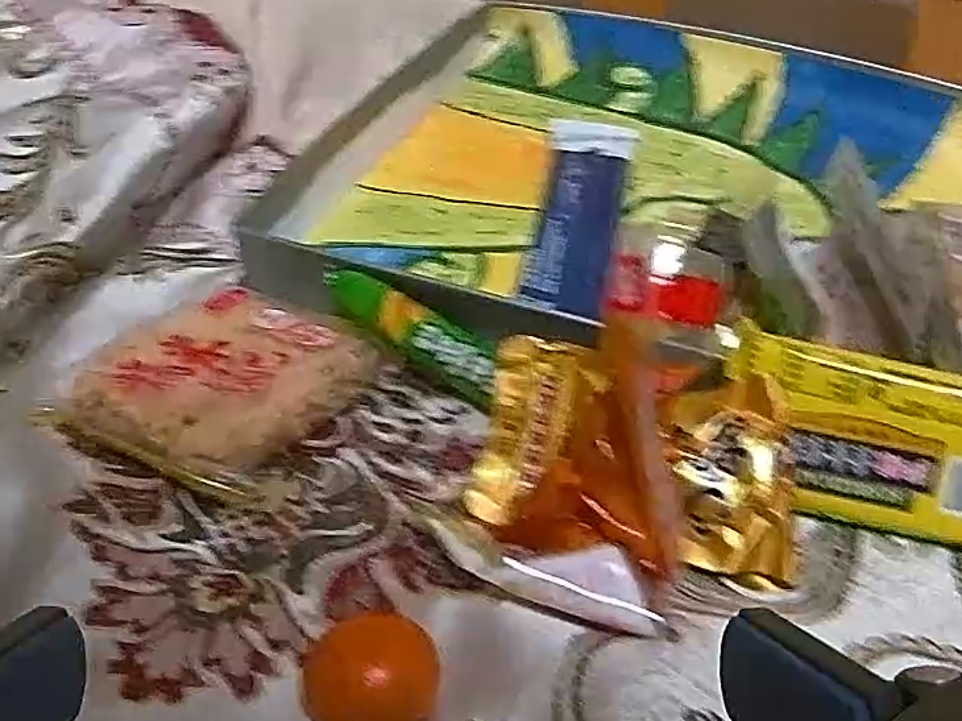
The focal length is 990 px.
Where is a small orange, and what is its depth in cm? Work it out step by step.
Pixel: (369, 674)
Endpoints: (301, 677), (442, 677)
Size in the image = 442 - 301 = 141 px
True size: about 3.4 cm
Depth = focal length * true size / size in the image = 990 * 3.4 / 141 = 23.9 cm
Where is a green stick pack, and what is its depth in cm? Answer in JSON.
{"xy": [413, 335], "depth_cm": 34.5}
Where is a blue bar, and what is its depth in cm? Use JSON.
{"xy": [577, 216], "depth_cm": 42.0}
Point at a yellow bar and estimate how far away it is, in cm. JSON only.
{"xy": [900, 454], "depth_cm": 27.3}
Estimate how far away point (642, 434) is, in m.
0.250
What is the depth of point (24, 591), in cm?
25.5
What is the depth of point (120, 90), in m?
0.467
